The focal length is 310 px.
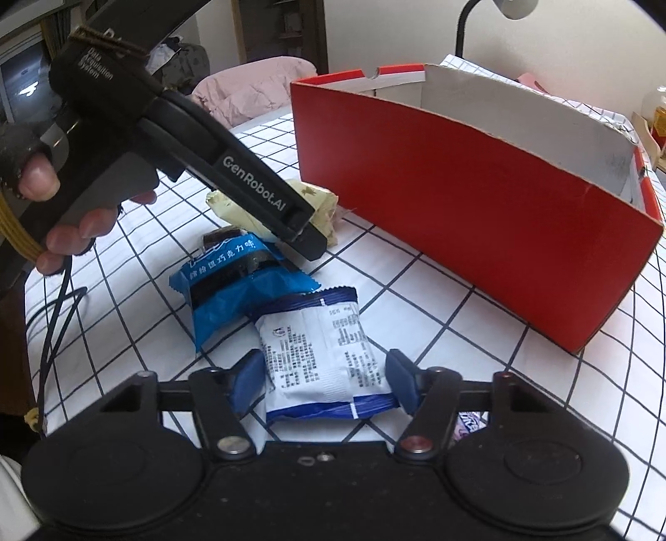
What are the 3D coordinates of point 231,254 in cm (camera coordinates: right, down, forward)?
(-5.8, -1.7, 18.1)

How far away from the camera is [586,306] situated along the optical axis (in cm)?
13.1

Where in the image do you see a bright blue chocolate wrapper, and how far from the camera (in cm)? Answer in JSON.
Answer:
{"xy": [233, 283], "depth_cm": 17.0}

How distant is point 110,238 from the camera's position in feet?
0.908

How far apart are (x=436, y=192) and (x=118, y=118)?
175mm

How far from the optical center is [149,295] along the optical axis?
0.215 m

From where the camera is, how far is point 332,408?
4.94 inches

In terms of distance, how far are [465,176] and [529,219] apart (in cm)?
4.3

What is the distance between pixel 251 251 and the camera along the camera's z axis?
0.598 ft

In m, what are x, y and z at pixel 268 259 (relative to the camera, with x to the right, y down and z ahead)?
(-0.035, -0.014, 0.182)

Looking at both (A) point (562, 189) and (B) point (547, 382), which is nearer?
(A) point (562, 189)

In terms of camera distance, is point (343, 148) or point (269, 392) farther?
point (343, 148)

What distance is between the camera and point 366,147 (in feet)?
0.663

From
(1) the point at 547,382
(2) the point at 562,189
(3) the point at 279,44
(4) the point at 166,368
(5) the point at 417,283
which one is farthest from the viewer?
(3) the point at 279,44

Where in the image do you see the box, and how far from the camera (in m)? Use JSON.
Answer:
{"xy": [479, 200], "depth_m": 0.157}

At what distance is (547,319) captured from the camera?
161 millimetres

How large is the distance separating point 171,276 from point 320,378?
0.129 meters

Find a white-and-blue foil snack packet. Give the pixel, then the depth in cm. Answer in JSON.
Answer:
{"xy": [321, 354], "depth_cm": 14.0}

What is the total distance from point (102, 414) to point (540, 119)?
403 millimetres

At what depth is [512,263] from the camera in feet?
0.534
